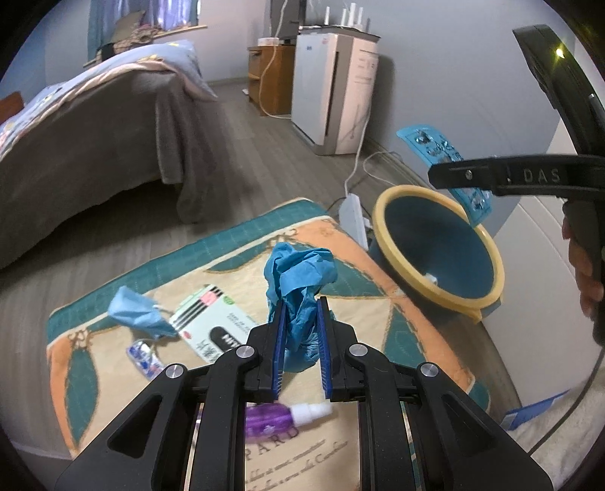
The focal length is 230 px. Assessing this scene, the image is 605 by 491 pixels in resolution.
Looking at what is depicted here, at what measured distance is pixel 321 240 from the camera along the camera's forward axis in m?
0.319

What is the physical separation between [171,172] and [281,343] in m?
0.590

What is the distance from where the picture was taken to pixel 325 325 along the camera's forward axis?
0.303 feet

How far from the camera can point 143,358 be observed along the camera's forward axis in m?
0.188

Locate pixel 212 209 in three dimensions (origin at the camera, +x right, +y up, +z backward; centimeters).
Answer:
(-28.6, 12.5, -69.0)

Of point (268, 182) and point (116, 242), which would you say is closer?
point (116, 242)

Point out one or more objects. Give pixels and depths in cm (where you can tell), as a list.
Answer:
- patterned mat [362,274]: 28.5 cm
- blue face mask [138,312]: 19.7 cm
- crumpled blue glove [299,276]: 11.7 cm
- small wrapper [146,357]: 18.9 cm
- purple spray bottle [276,417]: 16.0 cm
- bin [386,212]

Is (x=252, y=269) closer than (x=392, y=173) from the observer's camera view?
Yes

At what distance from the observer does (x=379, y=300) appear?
0.867ft

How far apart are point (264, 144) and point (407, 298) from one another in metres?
0.988

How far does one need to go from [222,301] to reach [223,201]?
554mm

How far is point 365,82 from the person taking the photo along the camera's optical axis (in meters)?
0.746

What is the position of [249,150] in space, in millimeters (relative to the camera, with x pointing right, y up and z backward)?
(-242, 445, -966)

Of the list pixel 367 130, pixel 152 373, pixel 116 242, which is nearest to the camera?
pixel 152 373

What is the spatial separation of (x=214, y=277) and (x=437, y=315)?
0.295 meters

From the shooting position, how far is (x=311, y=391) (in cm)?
19.9

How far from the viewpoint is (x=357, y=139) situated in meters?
0.963

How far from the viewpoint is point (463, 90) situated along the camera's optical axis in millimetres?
471
